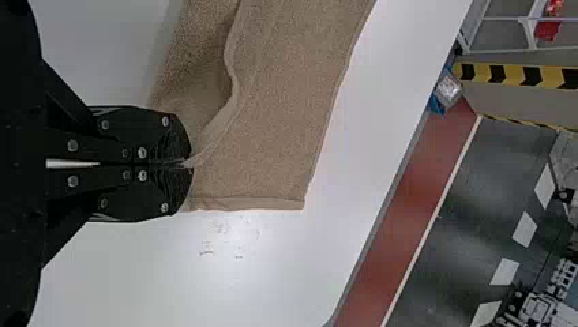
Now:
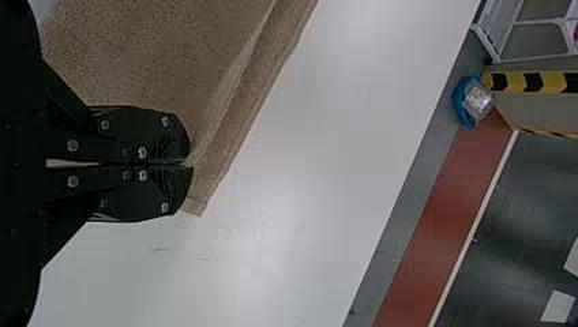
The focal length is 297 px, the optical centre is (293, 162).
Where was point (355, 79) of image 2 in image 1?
[359, 104]
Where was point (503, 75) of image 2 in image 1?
[471, 66]
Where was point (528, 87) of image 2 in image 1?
[492, 79]
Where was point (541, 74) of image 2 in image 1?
[504, 66]
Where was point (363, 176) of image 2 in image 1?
[361, 182]
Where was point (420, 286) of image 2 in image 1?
[390, 260]
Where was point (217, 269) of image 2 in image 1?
[248, 265]
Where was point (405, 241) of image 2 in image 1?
[378, 220]
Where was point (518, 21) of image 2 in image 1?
[486, 16]
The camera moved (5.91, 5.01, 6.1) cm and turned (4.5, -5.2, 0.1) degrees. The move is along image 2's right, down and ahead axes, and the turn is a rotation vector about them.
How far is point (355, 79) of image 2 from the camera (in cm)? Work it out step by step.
Same point in image 1: (359, 104)
Lens distortion: small
Without the rotation = (359, 104) rotated by (-4.5, 5.2, -0.1) degrees = (387, 127)
Parallax in y = 127 - 79 = 48 px
Pixels from centre = 127 - 162 = -35 px
Depth = (focal length * move down - pixels from centre * move ahead) / parallax = (297 * 5.01 - (-35) * 6.1) / 48 = (1487.97 - (-213.5)) / 48 = 1701.47 / 48 = 35.4 cm
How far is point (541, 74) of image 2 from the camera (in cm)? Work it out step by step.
Same point in image 1: (504, 66)
Lens distortion: small
Without the rotation = (504, 66) rotated by (-4.5, 5.2, -0.1) degrees = (542, 85)
Parallax in y = 85 - 74 = 11 px
Pixels from centre = 85 - 162 = -77 px
Depth = (focal length * move down - pixels from centre * move ahead) / parallax = (297 * 5.01 - (-77) * 6.1) / 11 = (1487.97 - (-469.7)) / 11 = 1957.67 / 11 = 178.0 cm
